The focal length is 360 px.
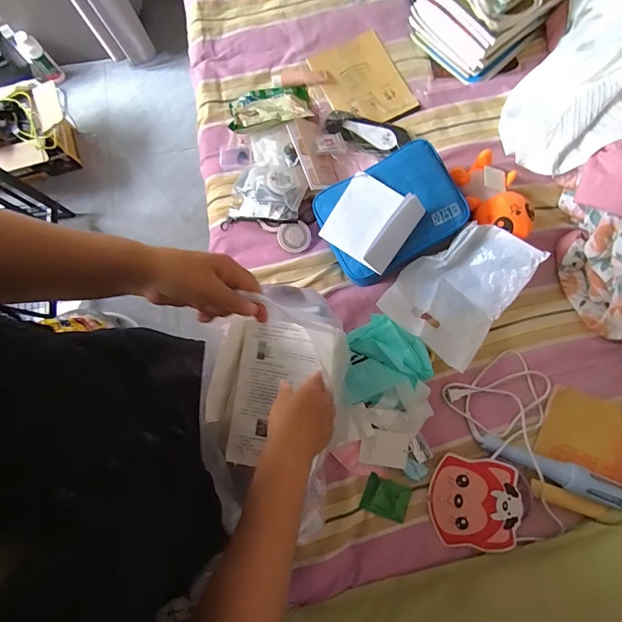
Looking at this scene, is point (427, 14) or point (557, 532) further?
point (427, 14)

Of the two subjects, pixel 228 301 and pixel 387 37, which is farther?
pixel 387 37

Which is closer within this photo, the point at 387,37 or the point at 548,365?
the point at 548,365

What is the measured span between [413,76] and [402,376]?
667mm

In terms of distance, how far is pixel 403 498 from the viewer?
657mm

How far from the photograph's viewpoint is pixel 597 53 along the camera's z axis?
0.682 meters

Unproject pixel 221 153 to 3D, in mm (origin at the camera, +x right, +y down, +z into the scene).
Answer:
(-188, -340, 777)

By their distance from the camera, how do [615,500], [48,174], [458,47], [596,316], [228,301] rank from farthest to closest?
1. [48,174]
2. [458,47]
3. [596,316]
4. [615,500]
5. [228,301]

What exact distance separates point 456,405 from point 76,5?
166.3 cm

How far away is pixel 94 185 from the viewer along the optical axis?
4.352 feet

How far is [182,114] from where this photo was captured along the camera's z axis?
1314 mm

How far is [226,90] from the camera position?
0.785m

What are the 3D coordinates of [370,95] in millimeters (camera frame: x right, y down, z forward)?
(134, -474, 776)

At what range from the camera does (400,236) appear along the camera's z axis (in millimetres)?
638

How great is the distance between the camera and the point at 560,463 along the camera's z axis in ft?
2.080

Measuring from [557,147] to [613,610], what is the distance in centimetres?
83.1

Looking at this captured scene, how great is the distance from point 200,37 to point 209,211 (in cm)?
41.1

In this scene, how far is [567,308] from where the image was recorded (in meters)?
0.703

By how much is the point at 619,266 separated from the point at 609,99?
342 mm

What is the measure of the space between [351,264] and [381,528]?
1.606ft

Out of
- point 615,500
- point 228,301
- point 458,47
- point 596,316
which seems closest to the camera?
point 228,301

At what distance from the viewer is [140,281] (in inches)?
13.30

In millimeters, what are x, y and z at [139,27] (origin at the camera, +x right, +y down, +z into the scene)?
(-669, -1116, 1437)
